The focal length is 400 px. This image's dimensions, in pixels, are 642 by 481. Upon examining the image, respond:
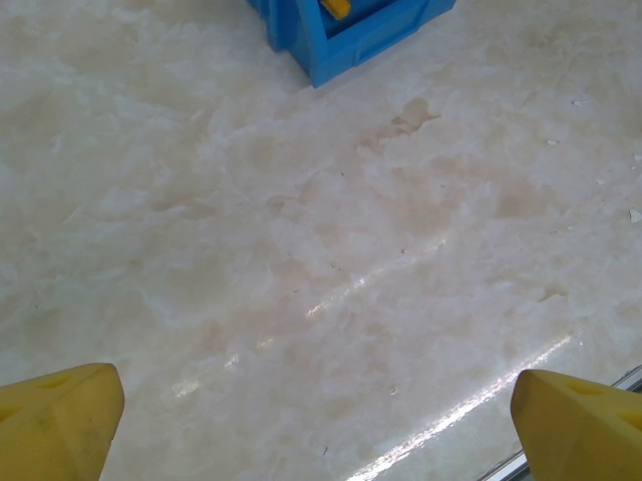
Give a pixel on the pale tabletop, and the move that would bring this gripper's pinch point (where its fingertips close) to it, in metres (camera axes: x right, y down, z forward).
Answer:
(301, 252), offset (-0.011, -0.028, 0.230)

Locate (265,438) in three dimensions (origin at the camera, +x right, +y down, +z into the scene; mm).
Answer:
(-37, 145, 293)

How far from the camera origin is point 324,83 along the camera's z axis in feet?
1.085

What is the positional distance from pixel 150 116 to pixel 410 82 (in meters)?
0.234

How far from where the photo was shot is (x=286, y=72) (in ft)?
1.166

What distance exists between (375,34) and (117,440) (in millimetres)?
369

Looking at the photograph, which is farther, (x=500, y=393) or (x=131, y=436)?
(x=500, y=393)

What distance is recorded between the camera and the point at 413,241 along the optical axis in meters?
0.331

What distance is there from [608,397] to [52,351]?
0.341m

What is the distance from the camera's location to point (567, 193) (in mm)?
348

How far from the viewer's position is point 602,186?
0.352m

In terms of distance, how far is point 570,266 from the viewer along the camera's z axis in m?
0.335

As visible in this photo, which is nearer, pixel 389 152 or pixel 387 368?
pixel 387 368

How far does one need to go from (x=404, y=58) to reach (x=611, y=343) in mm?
305

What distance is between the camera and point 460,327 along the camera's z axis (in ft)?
1.046

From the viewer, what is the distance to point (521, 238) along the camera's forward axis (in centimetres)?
33.7

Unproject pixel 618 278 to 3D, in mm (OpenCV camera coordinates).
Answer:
(261, 29, 335)

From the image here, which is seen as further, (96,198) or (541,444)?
(96,198)
